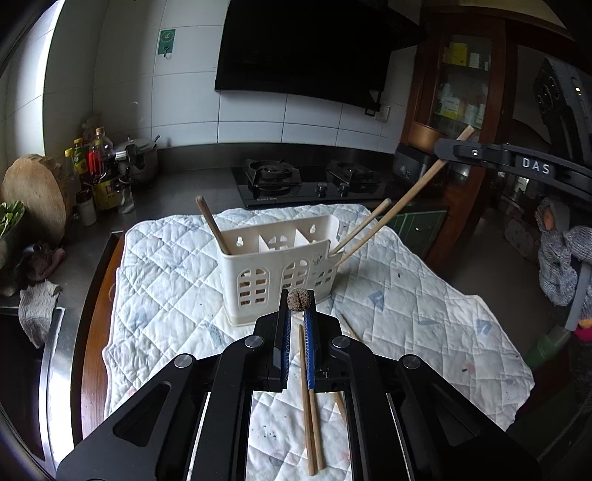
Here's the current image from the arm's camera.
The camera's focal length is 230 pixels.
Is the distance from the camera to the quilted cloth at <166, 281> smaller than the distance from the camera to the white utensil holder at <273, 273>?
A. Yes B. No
B. No
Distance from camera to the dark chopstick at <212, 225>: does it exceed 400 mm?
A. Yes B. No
B. No
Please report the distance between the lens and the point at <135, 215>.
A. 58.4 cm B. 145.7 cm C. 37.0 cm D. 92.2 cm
A. 58.4 cm
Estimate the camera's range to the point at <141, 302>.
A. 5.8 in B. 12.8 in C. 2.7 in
B. 12.8 in
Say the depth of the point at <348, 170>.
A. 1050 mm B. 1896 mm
A. 1050 mm
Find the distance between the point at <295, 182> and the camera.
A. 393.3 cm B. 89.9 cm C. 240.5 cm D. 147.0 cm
B. 89.9 cm
